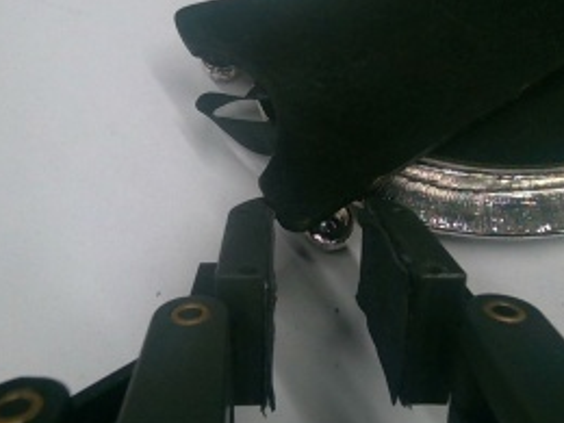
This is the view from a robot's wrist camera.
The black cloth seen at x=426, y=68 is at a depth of 11.1 cm.
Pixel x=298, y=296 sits 11.0 cm from the camera.
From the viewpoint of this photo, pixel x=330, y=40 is 11.3 cm away.
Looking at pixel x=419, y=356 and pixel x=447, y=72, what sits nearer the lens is pixel x=419, y=356.
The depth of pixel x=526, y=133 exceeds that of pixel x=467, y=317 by 4.9 cm.
